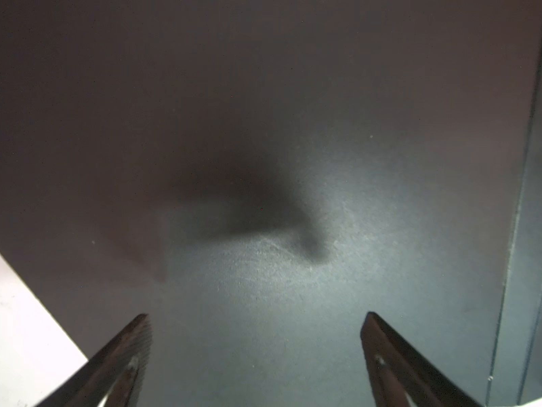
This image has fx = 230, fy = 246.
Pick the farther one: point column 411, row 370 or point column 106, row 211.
point column 106, row 211
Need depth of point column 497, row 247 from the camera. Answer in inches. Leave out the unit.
5.2
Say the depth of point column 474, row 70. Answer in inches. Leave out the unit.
3.8
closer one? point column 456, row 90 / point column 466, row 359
point column 456, row 90
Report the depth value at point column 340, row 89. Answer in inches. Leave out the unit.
3.6
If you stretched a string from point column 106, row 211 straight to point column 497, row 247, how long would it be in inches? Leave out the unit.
7.7
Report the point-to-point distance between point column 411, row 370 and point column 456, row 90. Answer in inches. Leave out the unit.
3.9
